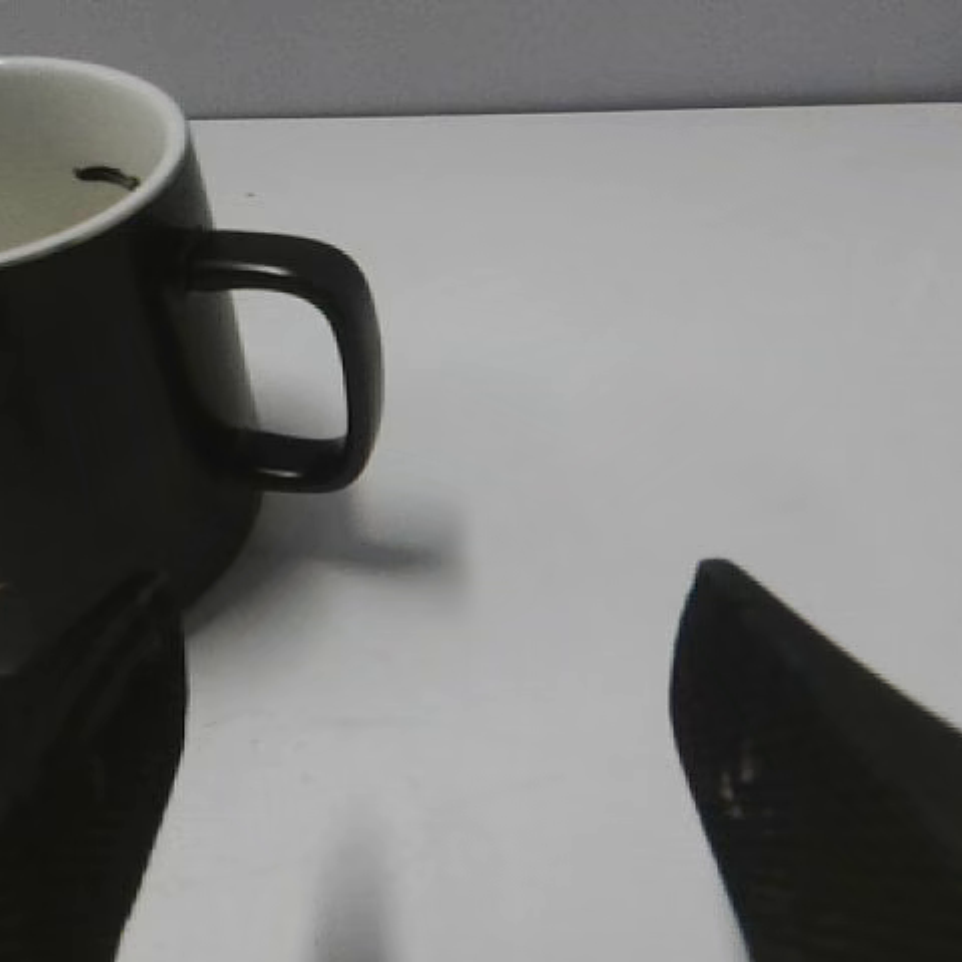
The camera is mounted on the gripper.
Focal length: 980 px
Is the separation between the black mug and the tool tip below 10 centimeters? Yes or no? Answer: Yes
What advance is still needed to bring the fingertips level with the handle, in cm? Use a full sentence. Answer: The gripper's remaining advance to be level with the handle is 6.4 centimeters.
To center the handle on the gripper's axis, what sideways and vertical motion is required, in cm? Use a full sentence. Answer: To line the gripper up with the handle, it should move 2.1 centimeters to the left and 3.1 centimeters up.
